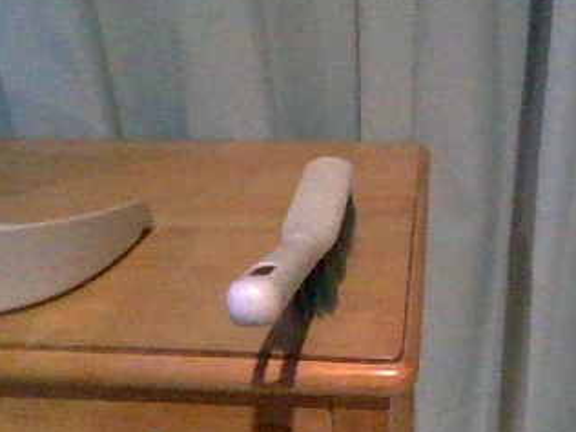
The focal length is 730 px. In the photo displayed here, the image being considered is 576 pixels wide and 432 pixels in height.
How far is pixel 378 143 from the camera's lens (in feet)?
2.547

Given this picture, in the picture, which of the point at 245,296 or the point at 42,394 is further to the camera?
the point at 42,394

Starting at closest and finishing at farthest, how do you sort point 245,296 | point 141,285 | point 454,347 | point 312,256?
point 245,296 < point 312,256 < point 141,285 < point 454,347

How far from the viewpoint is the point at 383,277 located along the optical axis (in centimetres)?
51.3

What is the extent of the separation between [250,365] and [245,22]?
0.424 metres

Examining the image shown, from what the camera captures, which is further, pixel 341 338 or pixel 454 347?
pixel 454 347

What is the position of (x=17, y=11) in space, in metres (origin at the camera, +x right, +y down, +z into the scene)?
(-0.258, -0.195, 0.780)

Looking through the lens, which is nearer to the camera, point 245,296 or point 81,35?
point 245,296

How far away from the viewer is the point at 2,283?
1.615 feet

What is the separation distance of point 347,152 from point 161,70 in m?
0.219

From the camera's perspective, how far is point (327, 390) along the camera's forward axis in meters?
0.431

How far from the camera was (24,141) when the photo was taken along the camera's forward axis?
0.831 m

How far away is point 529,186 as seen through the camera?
0.765 meters

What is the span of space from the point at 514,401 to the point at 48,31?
67.2 cm

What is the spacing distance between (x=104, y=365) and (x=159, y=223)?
0.613 ft

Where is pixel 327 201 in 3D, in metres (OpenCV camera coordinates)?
(0.027, -0.009, 0.480)

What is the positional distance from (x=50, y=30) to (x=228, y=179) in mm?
246

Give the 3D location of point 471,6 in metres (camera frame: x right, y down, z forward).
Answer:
(0.178, -0.202, 0.709)

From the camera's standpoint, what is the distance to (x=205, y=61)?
2.562 feet

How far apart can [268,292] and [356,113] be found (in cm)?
48.9

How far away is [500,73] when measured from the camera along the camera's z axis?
0.742 metres

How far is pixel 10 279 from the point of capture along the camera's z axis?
0.494 meters

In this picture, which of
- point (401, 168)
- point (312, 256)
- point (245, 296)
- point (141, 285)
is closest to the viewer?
point (245, 296)
